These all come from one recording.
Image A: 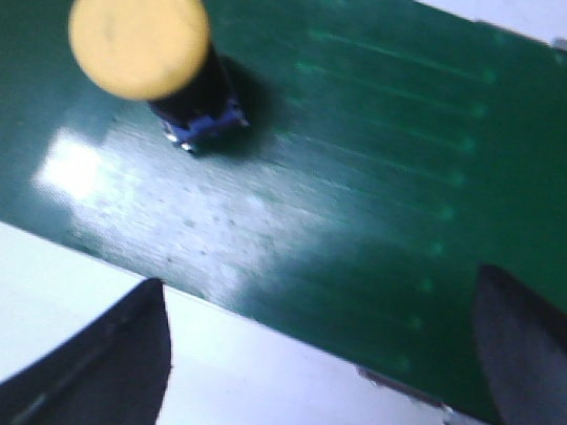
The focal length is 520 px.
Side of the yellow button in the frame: left.
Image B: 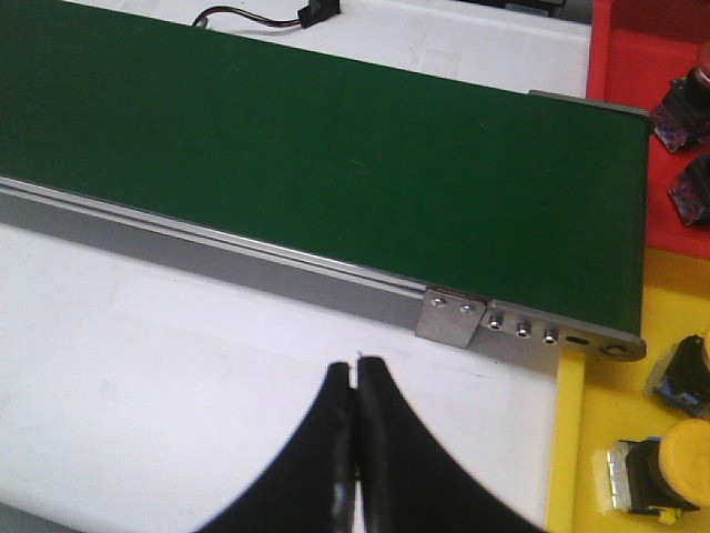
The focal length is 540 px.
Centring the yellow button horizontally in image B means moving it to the left.
